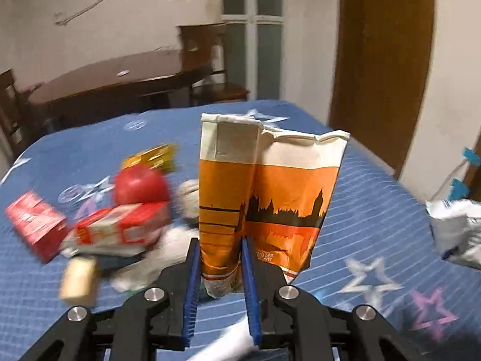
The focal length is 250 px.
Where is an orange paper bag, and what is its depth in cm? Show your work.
Position in the image: (266, 181)
Endpoints: (199, 204), (326, 211)
Apparent span = √((326 - 199)² + (211 - 204)²) = 127 px
Actual span ≈ 5.8 cm
Distance = focal length × actual span / apparent span = 250 × 5.8 / 127 = 11.4 cm
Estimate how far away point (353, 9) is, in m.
1.503
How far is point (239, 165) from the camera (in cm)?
10.5
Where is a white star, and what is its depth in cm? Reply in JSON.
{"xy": [372, 293], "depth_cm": 21.5}
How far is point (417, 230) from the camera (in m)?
0.272
